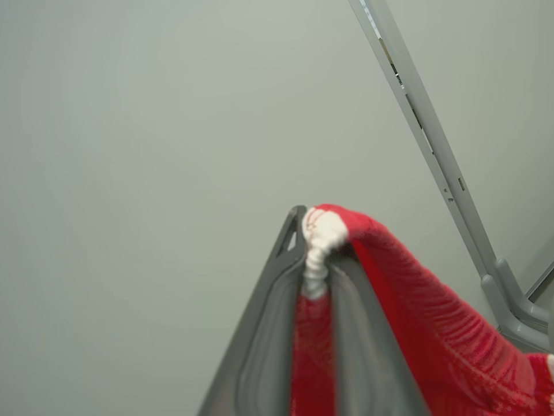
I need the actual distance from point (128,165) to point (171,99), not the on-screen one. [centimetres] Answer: The distance is about 13.0 centimetres.
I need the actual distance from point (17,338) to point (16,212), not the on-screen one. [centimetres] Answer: The distance is about 19.8 centimetres.
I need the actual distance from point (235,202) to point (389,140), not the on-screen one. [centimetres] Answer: The distance is about 36.7 centimetres.
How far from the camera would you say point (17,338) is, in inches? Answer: Point (17,338) sits about 17.5 inches away.
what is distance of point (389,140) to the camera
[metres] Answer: It's roughly 0.613 metres from the lens.
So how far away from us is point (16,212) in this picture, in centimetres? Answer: The camera is 43.9 centimetres from point (16,212).
